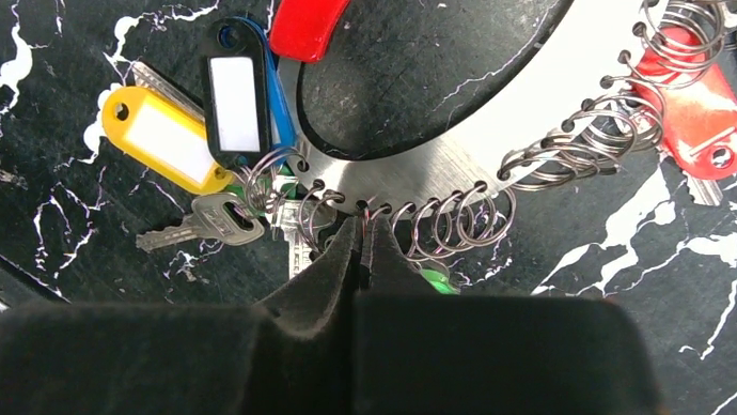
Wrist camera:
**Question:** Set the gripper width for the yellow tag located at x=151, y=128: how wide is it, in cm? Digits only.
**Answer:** 2.3

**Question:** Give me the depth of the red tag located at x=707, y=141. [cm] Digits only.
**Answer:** 13.8

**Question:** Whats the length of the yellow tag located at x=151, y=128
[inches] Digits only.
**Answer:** 1.9

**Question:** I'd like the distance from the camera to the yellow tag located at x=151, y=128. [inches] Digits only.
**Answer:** 6.0

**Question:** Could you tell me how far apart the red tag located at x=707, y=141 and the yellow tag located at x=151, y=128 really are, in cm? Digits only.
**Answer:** 17.5

